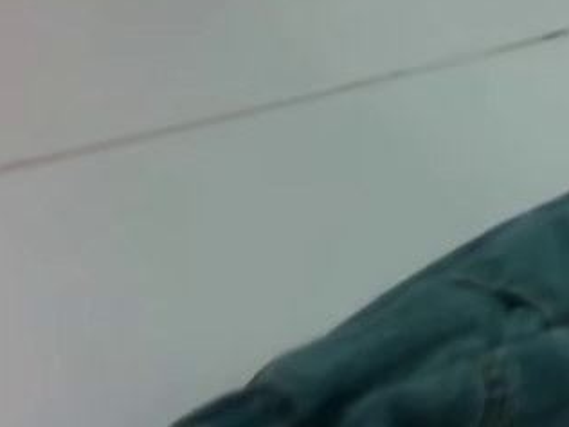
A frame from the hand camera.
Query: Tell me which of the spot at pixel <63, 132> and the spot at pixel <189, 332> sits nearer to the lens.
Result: The spot at pixel <189, 332>.
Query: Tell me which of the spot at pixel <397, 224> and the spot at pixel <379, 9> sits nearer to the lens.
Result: The spot at pixel <397, 224>.
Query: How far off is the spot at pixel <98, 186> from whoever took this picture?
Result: 38.6 cm.
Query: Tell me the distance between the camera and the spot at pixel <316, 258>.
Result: 35.8 cm.
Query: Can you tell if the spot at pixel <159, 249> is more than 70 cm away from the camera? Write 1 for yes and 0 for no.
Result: 0
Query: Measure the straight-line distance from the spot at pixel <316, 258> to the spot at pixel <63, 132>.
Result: 11.7 cm.
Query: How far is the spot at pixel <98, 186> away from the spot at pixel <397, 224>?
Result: 10.4 cm.
